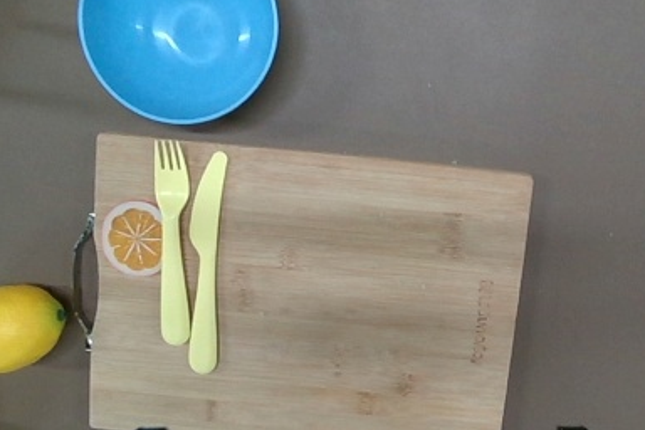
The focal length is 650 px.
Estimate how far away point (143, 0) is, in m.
0.455
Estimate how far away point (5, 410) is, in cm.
52.2
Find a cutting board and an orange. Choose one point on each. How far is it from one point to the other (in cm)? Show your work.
Cutting board: pixel (368, 272), depth ≈ 49.8 cm
Orange: pixel (133, 222), depth ≈ 48.6 cm
Offset in the image plane ≈ 18.0 cm
Depth offset = 49.8 - 48.6 = 1.2 cm
Total distance = sqrt(offset in the image plane^2 + depth offset^2) = sqrt(18.0^2 + 1.2^2) = 18.0 cm
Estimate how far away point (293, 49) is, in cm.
48.6
